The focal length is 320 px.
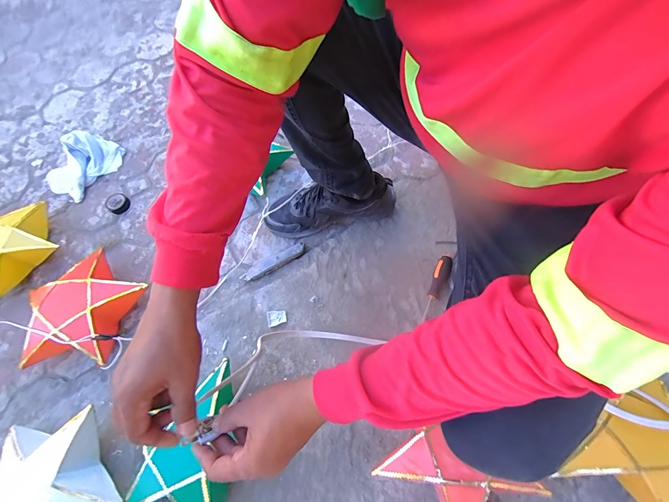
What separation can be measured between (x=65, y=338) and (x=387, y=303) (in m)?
0.628

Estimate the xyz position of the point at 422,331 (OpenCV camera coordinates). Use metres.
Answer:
(0.080, 0.074, 0.288)

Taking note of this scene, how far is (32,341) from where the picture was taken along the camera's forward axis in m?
0.611

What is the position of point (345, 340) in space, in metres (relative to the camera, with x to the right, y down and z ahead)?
(0.021, 0.180, 0.637)

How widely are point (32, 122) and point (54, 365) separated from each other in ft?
2.749

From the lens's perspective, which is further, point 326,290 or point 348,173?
point 326,290

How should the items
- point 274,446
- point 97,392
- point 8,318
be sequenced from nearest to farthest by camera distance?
point 274,446 → point 97,392 → point 8,318

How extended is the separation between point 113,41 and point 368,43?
4.383 ft

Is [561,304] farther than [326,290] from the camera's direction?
No

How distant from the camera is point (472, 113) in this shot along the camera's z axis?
23.9cm

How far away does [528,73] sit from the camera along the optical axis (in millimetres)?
176

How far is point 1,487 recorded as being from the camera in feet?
1.628

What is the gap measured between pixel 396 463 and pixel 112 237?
805mm

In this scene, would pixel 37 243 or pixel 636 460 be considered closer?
pixel 636 460

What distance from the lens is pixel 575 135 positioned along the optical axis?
175 mm

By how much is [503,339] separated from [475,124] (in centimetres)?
16.8

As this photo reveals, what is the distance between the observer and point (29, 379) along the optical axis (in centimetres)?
65.8

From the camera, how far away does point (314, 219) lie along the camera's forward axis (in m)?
0.701

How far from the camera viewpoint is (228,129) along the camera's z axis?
29.9 cm

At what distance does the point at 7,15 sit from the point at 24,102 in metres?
0.723

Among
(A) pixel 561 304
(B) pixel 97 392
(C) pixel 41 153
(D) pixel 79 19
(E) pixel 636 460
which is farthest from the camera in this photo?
(D) pixel 79 19

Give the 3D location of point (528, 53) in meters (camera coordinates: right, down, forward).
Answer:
(0.104, -0.106, 0.169)

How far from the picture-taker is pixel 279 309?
673 millimetres
